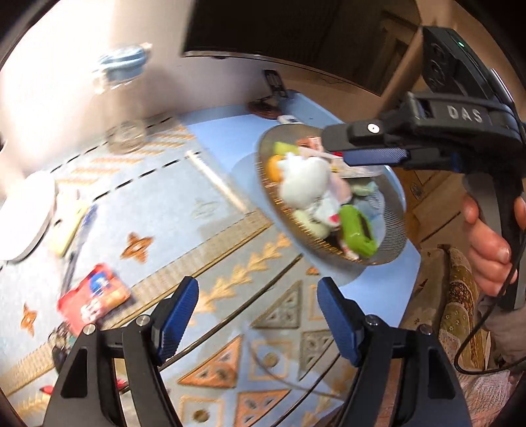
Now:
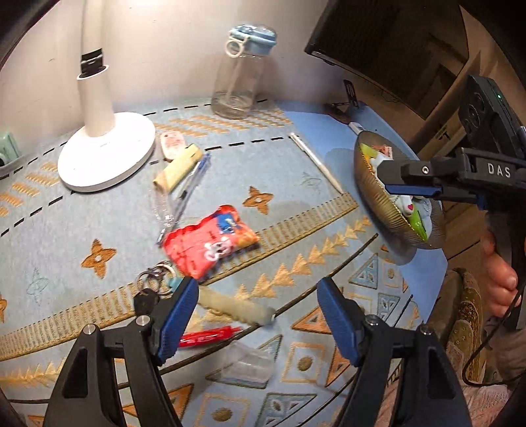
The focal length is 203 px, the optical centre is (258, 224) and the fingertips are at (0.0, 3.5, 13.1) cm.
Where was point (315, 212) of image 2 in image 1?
[204, 248]
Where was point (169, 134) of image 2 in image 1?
[68, 188]
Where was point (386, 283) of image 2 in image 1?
[314, 316]
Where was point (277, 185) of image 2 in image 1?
[162, 223]
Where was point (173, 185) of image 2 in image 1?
[64, 248]
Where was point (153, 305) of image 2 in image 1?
[59, 359]
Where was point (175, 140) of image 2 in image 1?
[73, 194]
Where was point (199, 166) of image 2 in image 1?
[85, 221]
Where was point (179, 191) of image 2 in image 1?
[69, 253]
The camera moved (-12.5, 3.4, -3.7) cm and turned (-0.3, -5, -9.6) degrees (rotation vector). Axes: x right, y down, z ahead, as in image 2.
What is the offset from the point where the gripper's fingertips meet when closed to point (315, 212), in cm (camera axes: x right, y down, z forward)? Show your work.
In image 1: (204, 248)
Lens distortion: small
With the camera's turn undone = (204, 248) rotated by (0.3, 5, 9.6) degrees = (219, 239)
Parallax in x = 219 − 315 = -96 px
Pixels from centre = 219 − 258 = -39 px
Depth = (focal length × move right − pixels from centre × move ahead) ÷ parallax = (203 × (-12.5) − (-39) × (-3.7)) ÷ (-96) = (-2537.5 − 144.3) ÷ (-96) = -2681.8 ÷ (-96) = 27.9 cm
Right of the camera ≈ 8.0 cm
Down from the camera ≈ -1.6 cm
Offset = (right, down, depth) − fingertips = (8.0, -1.6, 27.9) − (0.0, 3.5, 13.1) = (8.0, -5.1, 14.8) cm
If I closed now, would that point be between the fingertips? no
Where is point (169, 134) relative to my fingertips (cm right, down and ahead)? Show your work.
In image 1: (68, 188)
Lens distortion: too large to triangulate
Estimated depth ≈ 24.7 cm
Right of the camera ≈ -12.7 cm
Down from the camera ≈ -12.7 cm
Offset = (right, down, depth) − fingertips = (-12.7, -12.7, 24.7) − (0.0, 3.5, 13.1) = (-12.7, -16.2, 11.6) cm
If I closed now, would that point be between the fingertips? no
